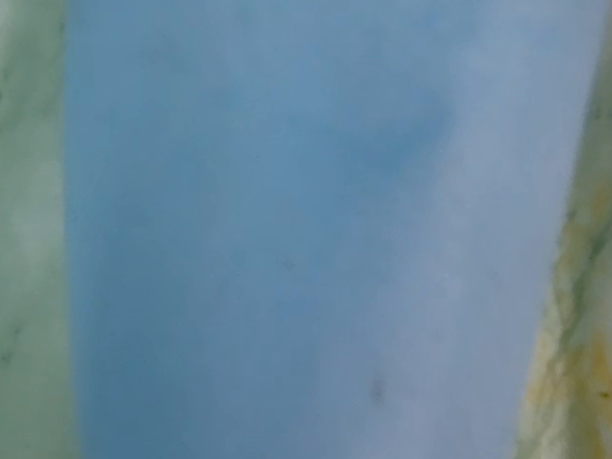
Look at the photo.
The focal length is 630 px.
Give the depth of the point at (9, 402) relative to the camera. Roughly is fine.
The camera is 10 centimeters from the point at (9, 402).
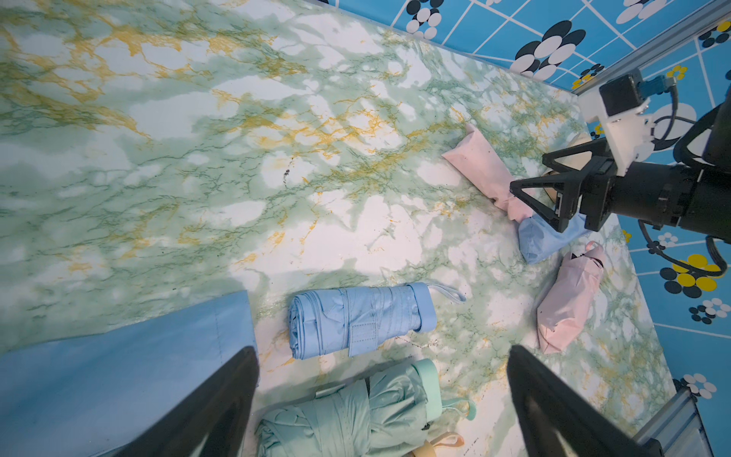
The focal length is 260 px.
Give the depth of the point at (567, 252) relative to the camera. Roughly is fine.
The camera is 52 centimeters from the point at (567, 252).
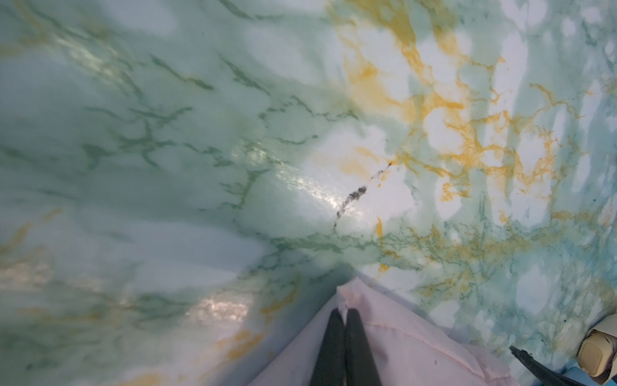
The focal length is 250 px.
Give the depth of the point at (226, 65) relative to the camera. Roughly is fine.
The camera is 7 centimeters from the point at (226, 65).
